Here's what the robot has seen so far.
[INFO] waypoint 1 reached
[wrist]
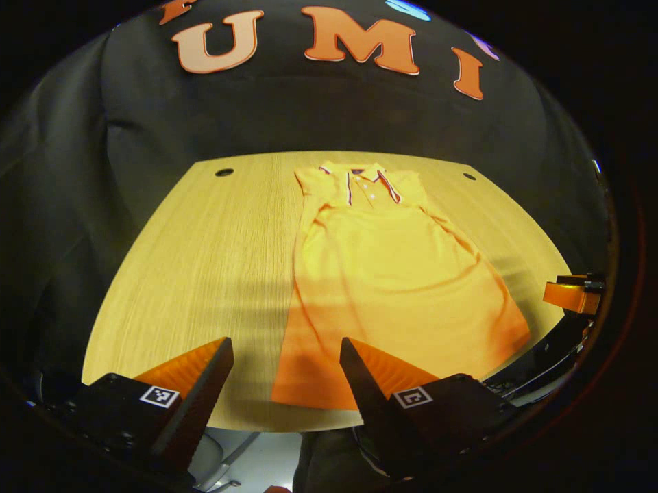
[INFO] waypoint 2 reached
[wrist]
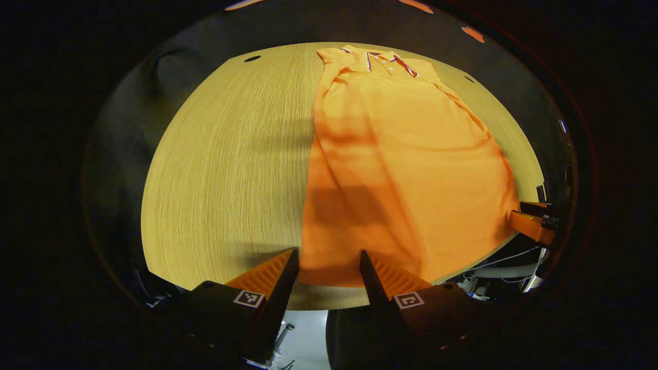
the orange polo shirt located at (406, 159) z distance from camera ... 15.5 cm.
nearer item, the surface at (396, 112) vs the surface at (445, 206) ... The surface at (445, 206).
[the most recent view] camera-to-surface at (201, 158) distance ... 16.0 cm.
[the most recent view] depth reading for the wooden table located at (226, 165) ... 15.7 cm.
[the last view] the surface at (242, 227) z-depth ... 14.0 cm.
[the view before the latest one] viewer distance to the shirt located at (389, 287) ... 23.6 cm.
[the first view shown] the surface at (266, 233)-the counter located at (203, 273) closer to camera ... The counter located at (203, 273).
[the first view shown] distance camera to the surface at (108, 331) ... 14.1 cm.
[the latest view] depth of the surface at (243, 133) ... 17.0 cm.
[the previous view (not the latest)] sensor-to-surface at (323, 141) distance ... 59.9 cm.
